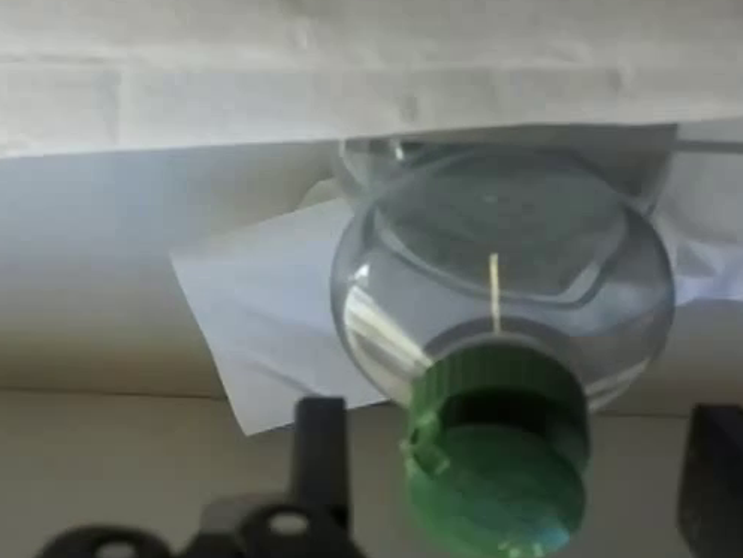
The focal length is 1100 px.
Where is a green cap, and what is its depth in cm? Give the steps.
Pixel: (495, 448)
Edges: (404, 442), (587, 459)
Size in pixels = √((587 - 404)² + (459 - 442)²) = 184 px
Actual size ≈ 3.0 cm
Distance = focal length · actual size / size in pixels = 1100 · 3.0 / 184 = 17.9 cm
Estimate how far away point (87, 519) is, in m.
0.448
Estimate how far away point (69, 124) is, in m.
0.194
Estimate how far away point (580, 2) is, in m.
0.160
